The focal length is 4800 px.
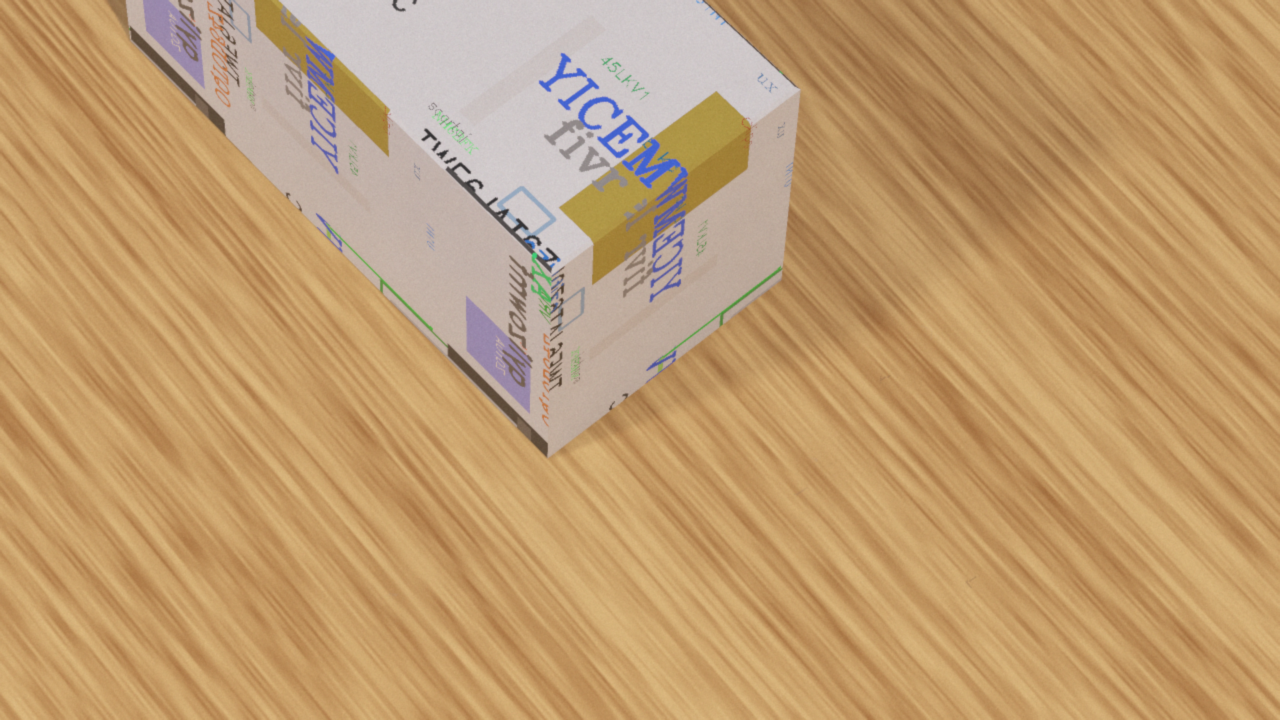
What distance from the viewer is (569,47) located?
2.939ft

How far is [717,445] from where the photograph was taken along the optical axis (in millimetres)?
935

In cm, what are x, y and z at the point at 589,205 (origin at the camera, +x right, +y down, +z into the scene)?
(-0.9, -2.8, 87.9)

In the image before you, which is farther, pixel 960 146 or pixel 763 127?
pixel 960 146

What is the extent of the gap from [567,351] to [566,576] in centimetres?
4.7

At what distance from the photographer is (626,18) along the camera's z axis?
0.900m

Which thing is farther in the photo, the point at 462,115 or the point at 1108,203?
the point at 1108,203

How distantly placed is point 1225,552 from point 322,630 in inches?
6.87

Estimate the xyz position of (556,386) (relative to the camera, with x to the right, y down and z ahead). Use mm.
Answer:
(-16, 5, 909)

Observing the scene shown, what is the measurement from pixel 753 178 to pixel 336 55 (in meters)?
0.082

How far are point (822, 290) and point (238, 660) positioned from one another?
0.459 ft

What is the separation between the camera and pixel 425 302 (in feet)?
3.060

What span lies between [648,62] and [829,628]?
0.374ft

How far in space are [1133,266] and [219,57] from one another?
7.33 inches

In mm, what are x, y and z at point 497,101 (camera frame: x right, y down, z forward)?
(-26, -48, 889)

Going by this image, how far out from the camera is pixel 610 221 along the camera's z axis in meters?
0.877

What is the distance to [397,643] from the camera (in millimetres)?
911

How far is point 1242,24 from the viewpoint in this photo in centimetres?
98.8

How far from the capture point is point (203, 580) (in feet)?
3.007

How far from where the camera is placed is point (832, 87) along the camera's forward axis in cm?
97.7
